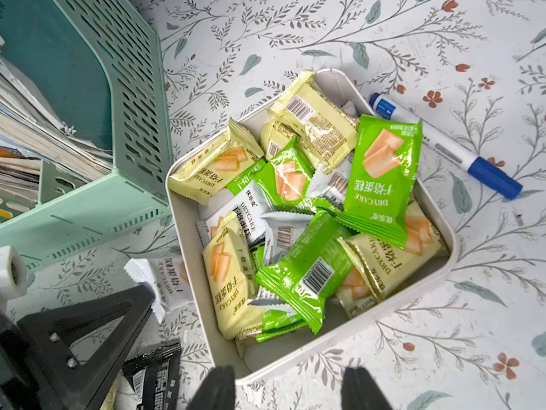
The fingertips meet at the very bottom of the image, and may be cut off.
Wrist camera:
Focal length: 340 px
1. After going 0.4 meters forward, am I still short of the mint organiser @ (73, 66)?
no
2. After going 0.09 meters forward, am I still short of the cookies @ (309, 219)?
yes
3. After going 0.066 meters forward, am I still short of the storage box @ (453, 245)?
yes
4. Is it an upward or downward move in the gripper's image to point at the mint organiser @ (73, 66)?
up
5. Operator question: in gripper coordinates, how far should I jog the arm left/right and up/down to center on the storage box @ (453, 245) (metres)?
right 0.101 meters / down 0.036 meters
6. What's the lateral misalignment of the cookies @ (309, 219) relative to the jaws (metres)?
right 0.012 meters
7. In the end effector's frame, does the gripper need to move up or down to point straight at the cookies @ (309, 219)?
down
